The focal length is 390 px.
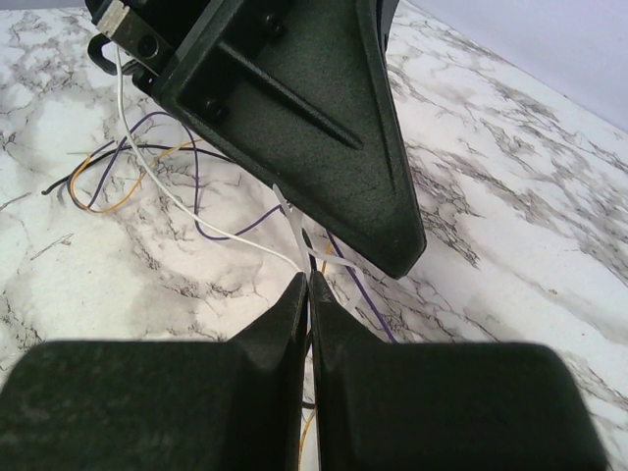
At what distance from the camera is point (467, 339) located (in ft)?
0.793

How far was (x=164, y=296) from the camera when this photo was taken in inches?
9.28

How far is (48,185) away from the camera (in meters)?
0.284

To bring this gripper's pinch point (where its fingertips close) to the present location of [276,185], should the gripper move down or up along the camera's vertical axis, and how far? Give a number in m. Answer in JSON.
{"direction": "up", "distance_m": 0.032}

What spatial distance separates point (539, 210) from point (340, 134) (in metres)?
0.294

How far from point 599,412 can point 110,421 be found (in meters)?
0.276

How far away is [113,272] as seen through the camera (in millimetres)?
243

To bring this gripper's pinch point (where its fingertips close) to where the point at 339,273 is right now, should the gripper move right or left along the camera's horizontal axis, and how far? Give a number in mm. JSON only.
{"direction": "right", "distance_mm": 21}

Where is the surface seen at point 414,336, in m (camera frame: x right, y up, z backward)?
(0.061, -0.061, -0.239)

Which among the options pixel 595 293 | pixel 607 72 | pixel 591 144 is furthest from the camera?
pixel 607 72

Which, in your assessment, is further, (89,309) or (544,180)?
(544,180)

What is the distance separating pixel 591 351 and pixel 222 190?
0.280 m

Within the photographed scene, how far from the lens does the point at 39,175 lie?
291mm

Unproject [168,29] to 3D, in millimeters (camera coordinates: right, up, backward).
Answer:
(-43, 60, -110)

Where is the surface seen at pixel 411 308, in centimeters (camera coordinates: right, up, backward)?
(6.2, -4.6, -25.2)

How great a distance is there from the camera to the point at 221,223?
0.281m

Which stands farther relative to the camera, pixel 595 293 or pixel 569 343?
pixel 595 293

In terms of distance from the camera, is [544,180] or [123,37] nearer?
[123,37]

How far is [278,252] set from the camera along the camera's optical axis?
0.269 m

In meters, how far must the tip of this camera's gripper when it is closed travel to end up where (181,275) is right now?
0.128

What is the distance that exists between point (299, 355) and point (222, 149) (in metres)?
0.063

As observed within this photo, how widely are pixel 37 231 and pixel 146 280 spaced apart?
0.286 ft

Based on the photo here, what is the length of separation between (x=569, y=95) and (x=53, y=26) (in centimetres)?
66.3

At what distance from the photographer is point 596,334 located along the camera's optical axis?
25.6 cm

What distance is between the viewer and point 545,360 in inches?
1.30

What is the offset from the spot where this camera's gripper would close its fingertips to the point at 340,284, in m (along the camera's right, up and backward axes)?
(0.022, -0.013, -0.109)

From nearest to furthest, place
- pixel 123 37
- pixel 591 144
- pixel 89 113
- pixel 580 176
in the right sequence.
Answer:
pixel 123 37 < pixel 89 113 < pixel 580 176 < pixel 591 144
